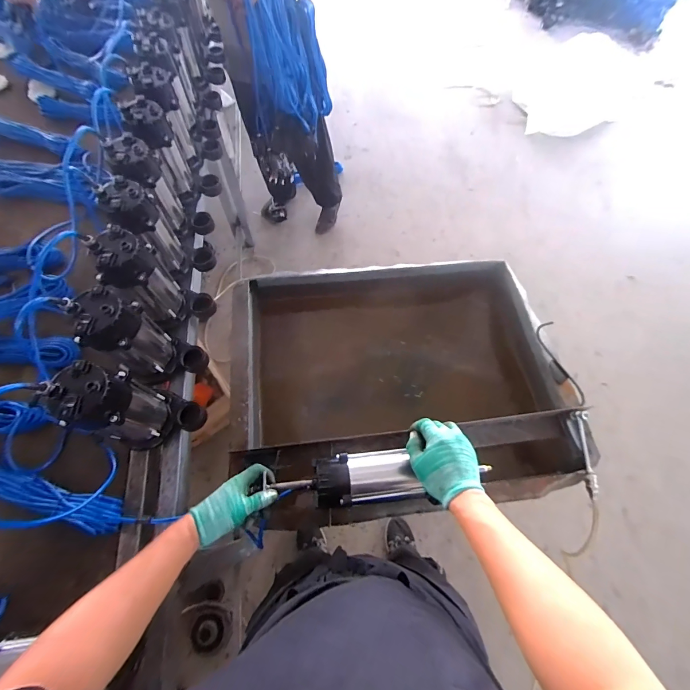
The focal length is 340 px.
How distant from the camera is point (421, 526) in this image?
1315mm

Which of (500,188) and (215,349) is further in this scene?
(500,188)

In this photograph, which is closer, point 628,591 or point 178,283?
point 178,283

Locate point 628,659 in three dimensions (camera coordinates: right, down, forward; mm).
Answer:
(256, 283, 304)

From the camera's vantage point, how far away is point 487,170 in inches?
86.37

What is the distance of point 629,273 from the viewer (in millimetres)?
1754

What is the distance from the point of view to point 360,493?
0.595 meters

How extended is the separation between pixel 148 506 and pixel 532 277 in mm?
1916

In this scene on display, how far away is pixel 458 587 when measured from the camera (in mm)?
1173

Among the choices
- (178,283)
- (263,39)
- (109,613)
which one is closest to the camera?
(109,613)

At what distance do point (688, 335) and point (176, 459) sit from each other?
2272mm

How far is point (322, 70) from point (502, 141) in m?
1.568

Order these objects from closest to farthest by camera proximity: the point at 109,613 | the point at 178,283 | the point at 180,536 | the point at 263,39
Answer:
the point at 109,613
the point at 180,536
the point at 178,283
the point at 263,39

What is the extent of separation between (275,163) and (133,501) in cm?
131.2

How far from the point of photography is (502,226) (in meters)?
1.888

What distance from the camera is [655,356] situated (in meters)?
1.628

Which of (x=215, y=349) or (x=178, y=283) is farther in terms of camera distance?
(x=215, y=349)

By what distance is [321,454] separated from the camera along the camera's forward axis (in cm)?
71.4

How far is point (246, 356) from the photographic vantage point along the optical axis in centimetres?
78.3

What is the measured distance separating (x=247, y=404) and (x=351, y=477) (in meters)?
0.277

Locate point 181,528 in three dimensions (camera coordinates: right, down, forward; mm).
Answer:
(-236, 265, 487)

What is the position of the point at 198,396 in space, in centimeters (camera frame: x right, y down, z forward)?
(-59.6, 20.9, 137.2)
